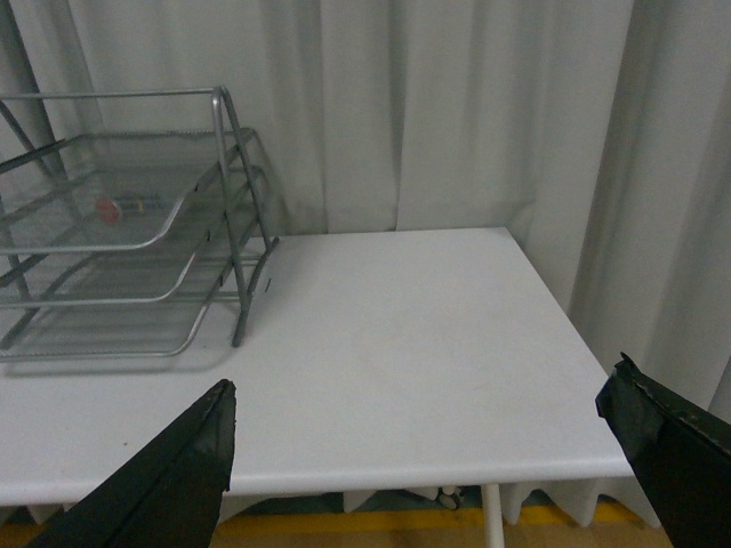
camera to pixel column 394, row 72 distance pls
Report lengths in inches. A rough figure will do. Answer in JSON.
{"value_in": 26}
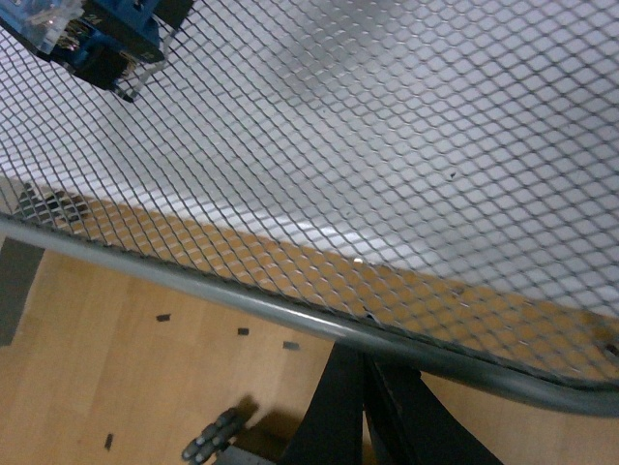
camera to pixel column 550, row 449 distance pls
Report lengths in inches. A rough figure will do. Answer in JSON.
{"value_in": 29}
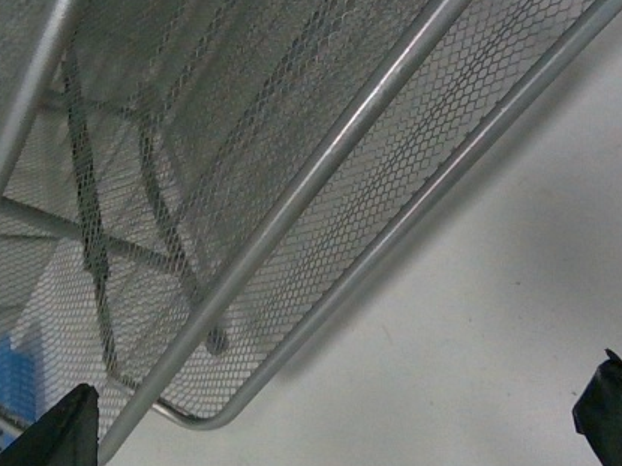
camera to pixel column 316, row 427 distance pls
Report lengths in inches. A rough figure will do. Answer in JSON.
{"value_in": 11}
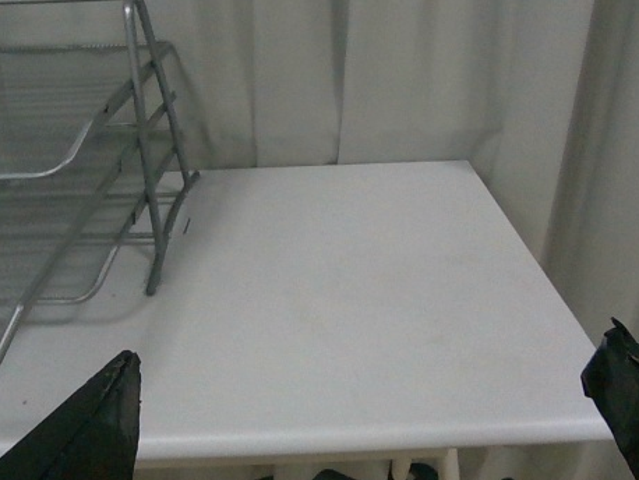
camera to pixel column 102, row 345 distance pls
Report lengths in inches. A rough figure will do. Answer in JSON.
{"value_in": 19}
